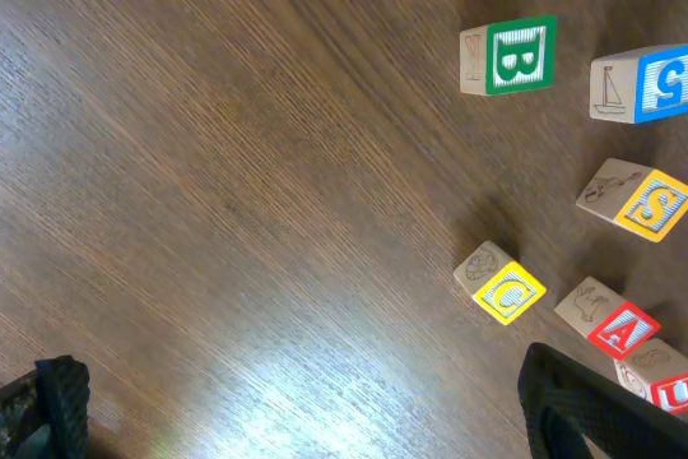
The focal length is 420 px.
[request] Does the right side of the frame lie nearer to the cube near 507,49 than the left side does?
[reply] yes
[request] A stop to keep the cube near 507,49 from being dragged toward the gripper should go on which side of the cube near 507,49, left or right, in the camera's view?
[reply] left
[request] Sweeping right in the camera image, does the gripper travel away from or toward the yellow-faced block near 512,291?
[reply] toward
